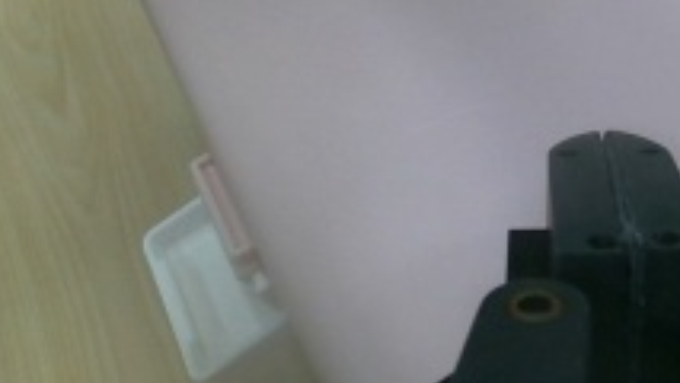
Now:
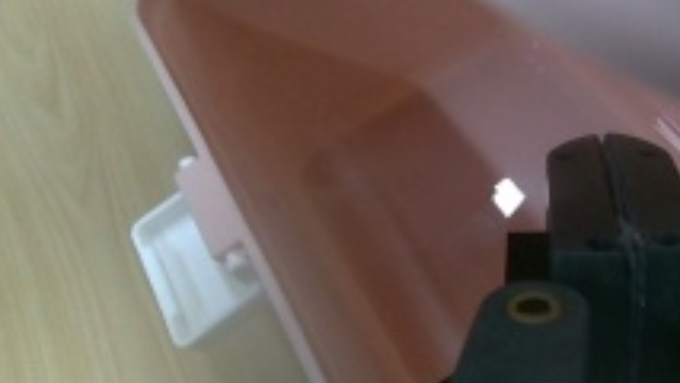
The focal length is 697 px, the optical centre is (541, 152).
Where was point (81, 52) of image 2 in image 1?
[90, 47]
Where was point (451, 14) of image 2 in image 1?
hidden
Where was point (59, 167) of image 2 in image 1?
[63, 170]
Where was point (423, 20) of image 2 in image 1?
hidden
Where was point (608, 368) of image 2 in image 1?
on the gripper
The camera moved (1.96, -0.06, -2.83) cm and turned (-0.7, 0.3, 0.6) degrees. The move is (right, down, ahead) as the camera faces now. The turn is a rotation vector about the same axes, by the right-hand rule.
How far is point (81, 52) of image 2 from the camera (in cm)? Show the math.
Same point in image 1: (90, 47)
Lens distortion: small
Corrected for the turn = (90, 47) rotated by (0.7, -0.3, -0.6) degrees = (83, 43)
Parallax in y = 43 - 52 = -9 px, too small to triangulate
Depth by eye ≈ 40.7 cm
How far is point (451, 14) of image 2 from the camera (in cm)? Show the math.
Same point in image 1: hidden, so can't triangulate
Depth by eye ≈ 33.7 cm
